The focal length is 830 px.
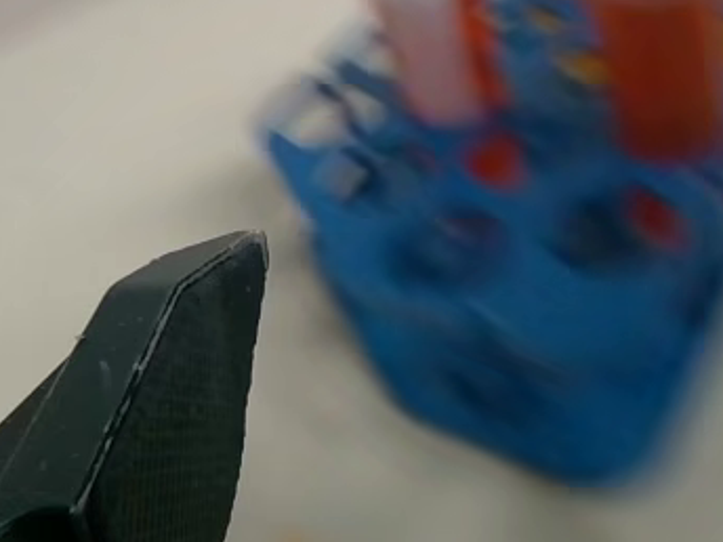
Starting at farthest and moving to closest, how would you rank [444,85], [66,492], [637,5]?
[444,85] > [637,5] > [66,492]

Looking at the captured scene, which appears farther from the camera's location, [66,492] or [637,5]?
[637,5]

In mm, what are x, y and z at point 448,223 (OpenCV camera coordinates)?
(20, -11, 187)

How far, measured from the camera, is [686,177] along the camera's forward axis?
0.563 ft

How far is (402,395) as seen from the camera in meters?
0.206

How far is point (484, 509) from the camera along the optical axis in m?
0.179

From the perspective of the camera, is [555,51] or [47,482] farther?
[555,51]

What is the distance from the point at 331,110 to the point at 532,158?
7.0cm

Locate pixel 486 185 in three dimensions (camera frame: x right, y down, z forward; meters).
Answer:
(0.029, -0.020, 0.190)

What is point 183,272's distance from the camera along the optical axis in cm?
8.3

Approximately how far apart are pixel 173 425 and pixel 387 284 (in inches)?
4.03

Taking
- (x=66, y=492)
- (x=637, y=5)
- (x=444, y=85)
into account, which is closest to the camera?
(x=66, y=492)

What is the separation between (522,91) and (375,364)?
3.17 inches

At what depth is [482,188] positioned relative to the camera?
0.190 m

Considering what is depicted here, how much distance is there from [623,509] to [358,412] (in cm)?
6.8

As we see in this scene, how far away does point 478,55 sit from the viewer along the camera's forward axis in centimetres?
20.2

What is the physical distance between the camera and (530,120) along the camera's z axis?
0.667 ft

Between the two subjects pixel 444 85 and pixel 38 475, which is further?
pixel 444 85

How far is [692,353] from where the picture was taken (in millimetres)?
188

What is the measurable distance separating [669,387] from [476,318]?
5.4 cm

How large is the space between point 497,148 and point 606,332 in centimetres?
6.6

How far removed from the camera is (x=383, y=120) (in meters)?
0.221

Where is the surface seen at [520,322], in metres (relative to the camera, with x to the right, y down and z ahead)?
(0.030, 0.010, 0.157)
